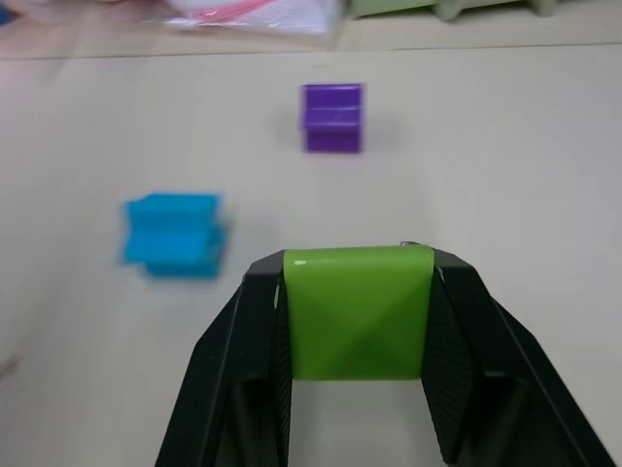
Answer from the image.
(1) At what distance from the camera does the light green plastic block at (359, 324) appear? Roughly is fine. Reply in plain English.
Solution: Maybe 8 cm.
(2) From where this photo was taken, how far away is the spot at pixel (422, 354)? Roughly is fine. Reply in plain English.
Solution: Roughly 8 cm.
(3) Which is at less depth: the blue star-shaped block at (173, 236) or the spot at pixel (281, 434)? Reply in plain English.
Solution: It looks like the spot at pixel (281, 434) is nearer.
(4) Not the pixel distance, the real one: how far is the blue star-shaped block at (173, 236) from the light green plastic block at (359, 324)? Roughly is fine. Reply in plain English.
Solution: Roughly 9 cm in a straight line.
